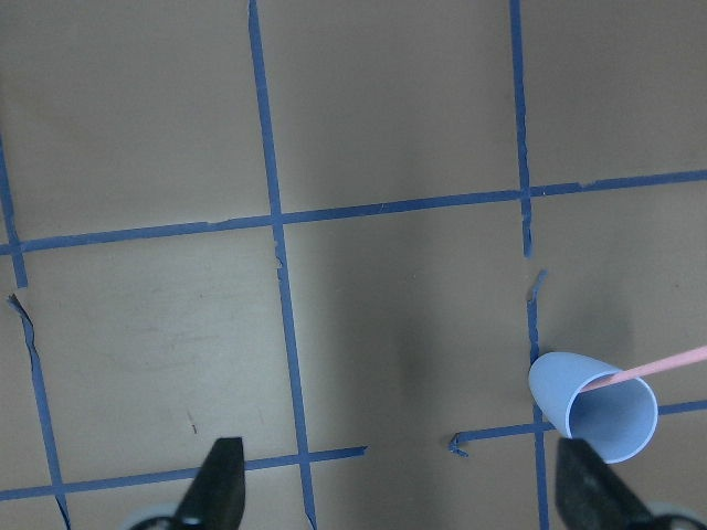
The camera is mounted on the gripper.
1. From the jaws, how far left or right is the cup seen at (614,416)?
right by 0.217 meters
2. What's the depth to the cup seen at (614,416)?
~0.459 meters
